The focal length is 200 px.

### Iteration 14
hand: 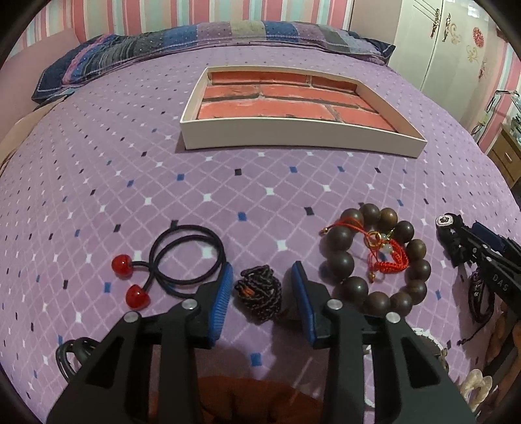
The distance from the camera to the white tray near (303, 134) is 8 inches.

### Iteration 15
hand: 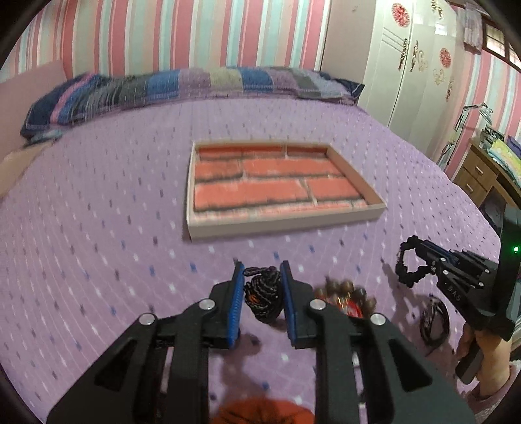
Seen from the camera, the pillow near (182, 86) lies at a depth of 31 inches.

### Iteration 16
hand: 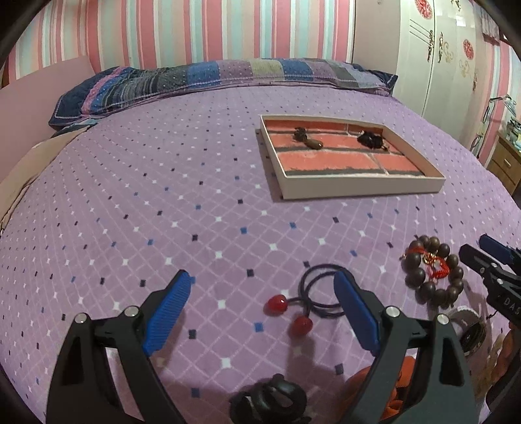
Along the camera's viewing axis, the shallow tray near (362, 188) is 10 inches out.
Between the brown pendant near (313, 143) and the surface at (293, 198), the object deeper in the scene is the brown pendant near (313, 143).

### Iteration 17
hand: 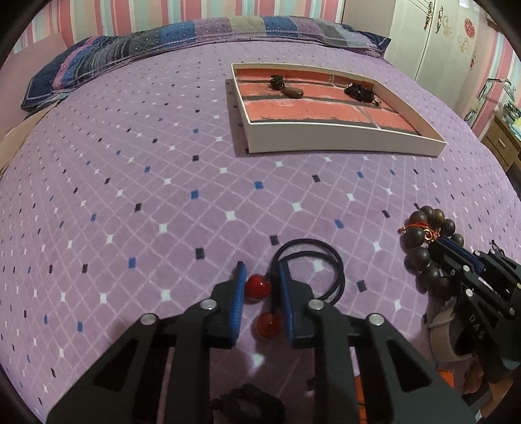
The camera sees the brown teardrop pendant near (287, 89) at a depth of 11 inches.

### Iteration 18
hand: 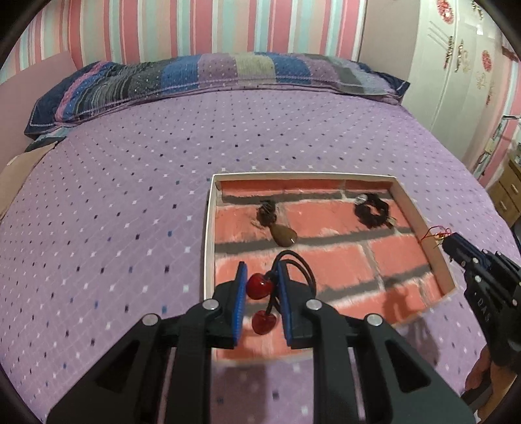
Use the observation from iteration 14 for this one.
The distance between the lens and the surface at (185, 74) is 15 inches.
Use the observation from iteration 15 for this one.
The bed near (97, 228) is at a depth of 10 inches.

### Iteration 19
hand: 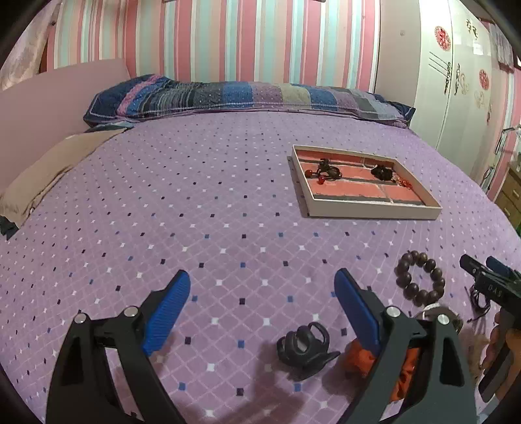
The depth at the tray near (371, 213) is 13 inches.
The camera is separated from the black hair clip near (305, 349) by 5 inches.
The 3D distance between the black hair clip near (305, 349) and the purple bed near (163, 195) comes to 14 inches.
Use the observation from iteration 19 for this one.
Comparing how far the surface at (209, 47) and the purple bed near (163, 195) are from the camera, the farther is the surface at (209, 47).
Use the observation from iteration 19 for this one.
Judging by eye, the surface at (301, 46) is 47 inches from the camera.
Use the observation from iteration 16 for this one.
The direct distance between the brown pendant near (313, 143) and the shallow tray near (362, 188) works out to 6 inches.
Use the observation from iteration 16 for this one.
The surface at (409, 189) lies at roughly 10 inches from the camera.
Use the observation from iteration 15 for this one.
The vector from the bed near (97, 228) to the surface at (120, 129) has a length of 20 inches.
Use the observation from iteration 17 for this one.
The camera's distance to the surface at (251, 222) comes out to 6 inches.
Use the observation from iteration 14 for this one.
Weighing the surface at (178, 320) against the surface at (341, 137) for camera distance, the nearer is the surface at (178, 320).
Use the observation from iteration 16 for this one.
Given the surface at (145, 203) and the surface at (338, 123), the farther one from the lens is the surface at (338, 123).
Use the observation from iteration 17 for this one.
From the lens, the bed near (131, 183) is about 7 inches away.
